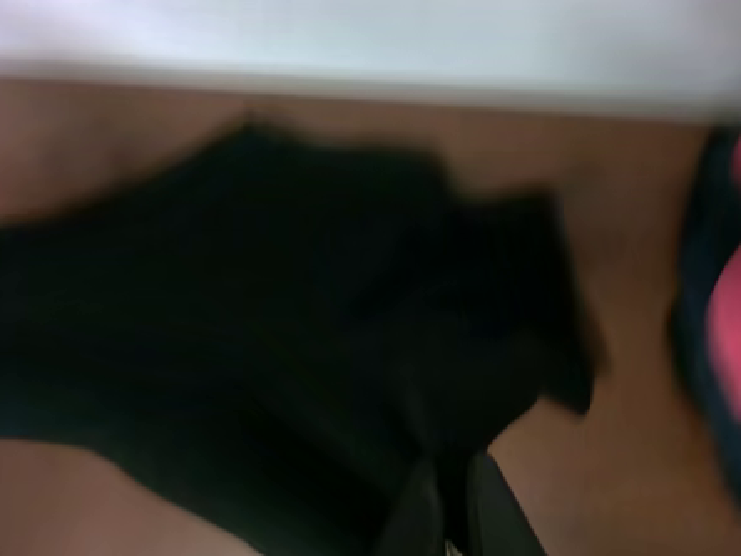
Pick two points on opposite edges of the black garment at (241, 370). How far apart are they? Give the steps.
Actual size ≈ 34.3 cm
Opposite edges: (195, 511), (316, 145)
Apparent size = √((316 − 195)² + (511 − 145)²) = 385 px
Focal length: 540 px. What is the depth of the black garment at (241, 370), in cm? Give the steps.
Depth = focal length × actual size / apparent size = 540 × 34.3 / 385 = 48.1 cm
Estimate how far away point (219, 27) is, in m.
0.478
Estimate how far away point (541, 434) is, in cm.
42.7
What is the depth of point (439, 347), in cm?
45.0
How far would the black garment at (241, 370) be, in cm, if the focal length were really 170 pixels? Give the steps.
Depth = focal length × actual size / apparent size = 170 × 34.3 / 385 = 15.1 cm
